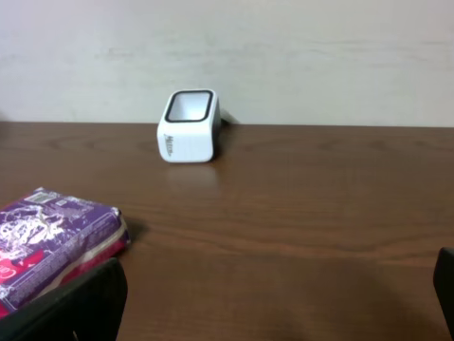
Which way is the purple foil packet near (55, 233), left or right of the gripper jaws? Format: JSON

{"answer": "left"}

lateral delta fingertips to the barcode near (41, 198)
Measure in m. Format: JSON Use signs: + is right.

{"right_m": -0.256}

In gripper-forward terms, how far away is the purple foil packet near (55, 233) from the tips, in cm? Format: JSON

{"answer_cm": 15.7}

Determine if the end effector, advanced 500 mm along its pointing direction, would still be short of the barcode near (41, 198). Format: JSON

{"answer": false}

